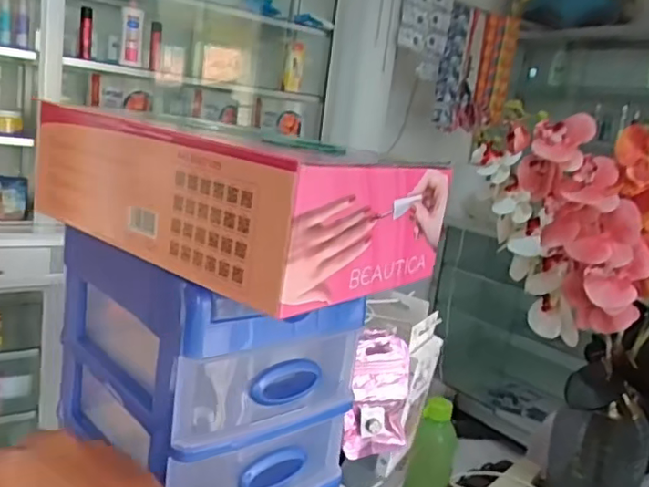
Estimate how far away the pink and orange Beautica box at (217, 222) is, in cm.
34.8
